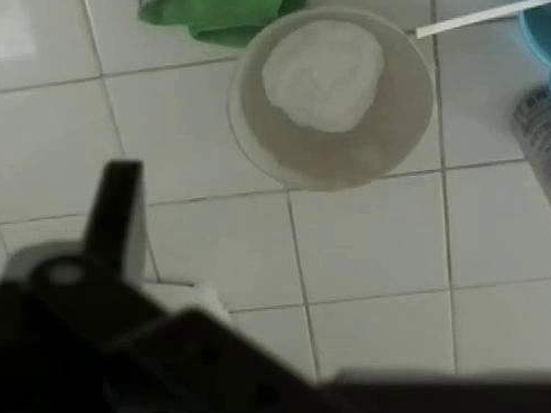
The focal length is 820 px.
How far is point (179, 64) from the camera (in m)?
0.557
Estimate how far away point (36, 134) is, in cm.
59.1
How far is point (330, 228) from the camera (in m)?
0.613
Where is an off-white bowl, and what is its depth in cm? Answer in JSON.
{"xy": [316, 160], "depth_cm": 54.0}
